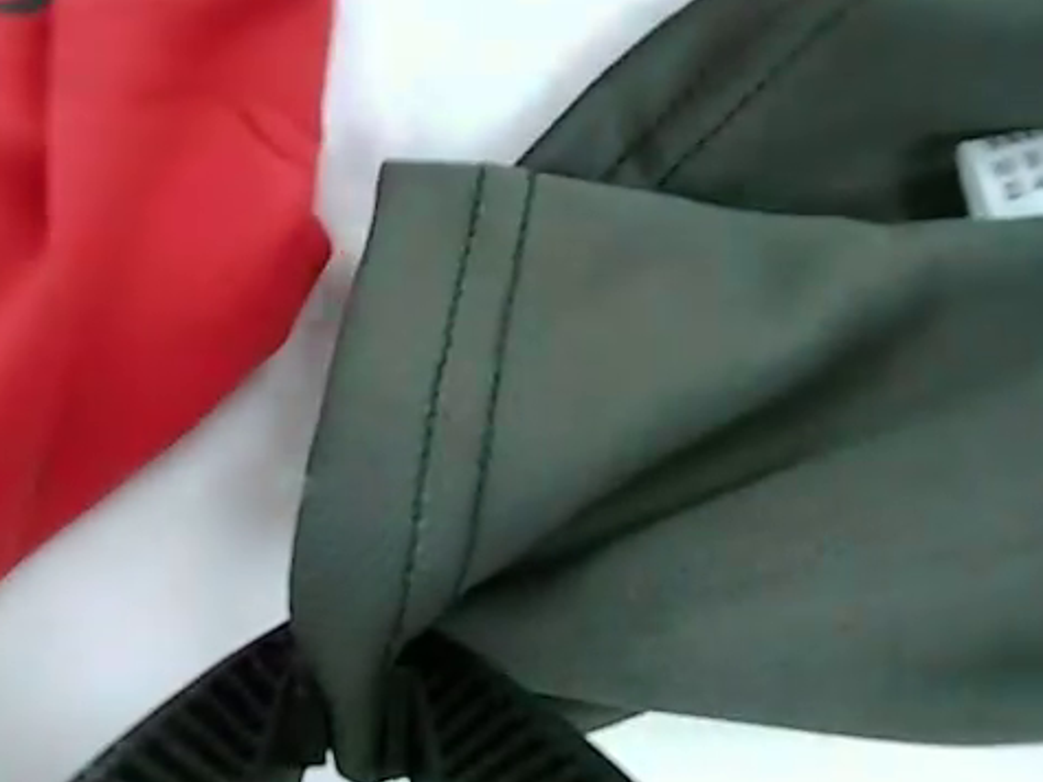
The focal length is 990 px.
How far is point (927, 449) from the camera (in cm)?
14.1
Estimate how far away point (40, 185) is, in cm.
13.3
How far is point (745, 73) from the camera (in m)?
0.135
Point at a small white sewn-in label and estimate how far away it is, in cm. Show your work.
Position in the image: (1028, 172)
Edges: (1033, 129), (1037, 217)
Apparent span = √((1037 − 1033)² + (217 − 129)²) = 88 px
Real span ≈ 1.2 cm
Depth = focal length × real span / apparent span = 990 × 1.2 / 88 = 13.5 cm
